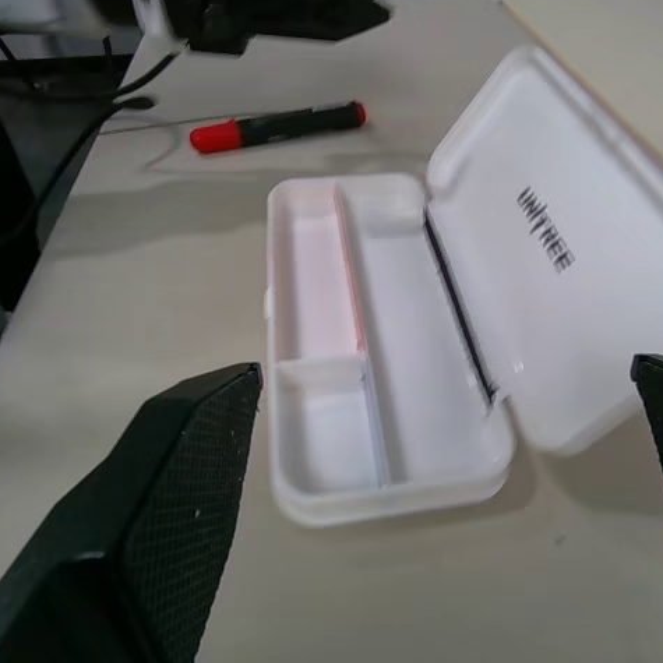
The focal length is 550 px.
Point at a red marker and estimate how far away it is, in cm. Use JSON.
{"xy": [277, 127], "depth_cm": 37.2}
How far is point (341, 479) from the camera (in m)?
0.214
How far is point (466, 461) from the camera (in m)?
0.218
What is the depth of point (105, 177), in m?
0.357
